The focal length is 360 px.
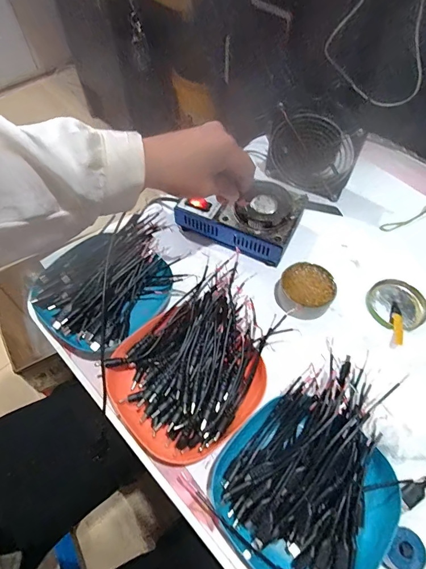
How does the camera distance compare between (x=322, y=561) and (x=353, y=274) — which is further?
(x=353, y=274)

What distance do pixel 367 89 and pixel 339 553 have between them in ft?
2.008

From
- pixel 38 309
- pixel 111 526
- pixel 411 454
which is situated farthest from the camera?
pixel 111 526

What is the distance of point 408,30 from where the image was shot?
495 millimetres

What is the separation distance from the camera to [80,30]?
5.248ft

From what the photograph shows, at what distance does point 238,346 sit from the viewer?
0.367 m

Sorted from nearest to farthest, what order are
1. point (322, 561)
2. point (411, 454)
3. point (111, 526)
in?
point (322, 561)
point (411, 454)
point (111, 526)

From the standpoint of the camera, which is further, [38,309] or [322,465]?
[38,309]

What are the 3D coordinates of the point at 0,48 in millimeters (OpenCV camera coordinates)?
(-964, -1070, 1636)

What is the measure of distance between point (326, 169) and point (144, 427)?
412 millimetres

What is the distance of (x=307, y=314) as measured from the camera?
16.75 inches

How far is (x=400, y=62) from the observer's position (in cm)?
52.2

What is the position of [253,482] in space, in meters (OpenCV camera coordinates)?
(0.034, 0.168, 0.306)

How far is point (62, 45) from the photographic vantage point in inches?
64.57

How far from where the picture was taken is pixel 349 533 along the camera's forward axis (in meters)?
0.291

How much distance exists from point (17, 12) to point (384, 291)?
1908mm

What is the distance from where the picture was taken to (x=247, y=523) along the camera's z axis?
0.297 meters

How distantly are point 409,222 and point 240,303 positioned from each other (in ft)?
0.973

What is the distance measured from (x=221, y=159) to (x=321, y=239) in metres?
0.206

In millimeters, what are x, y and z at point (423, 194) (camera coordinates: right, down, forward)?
(311, -133, 532)

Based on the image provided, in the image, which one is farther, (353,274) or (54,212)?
(353,274)

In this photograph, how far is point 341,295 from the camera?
441 mm

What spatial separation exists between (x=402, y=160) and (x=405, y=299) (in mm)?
277
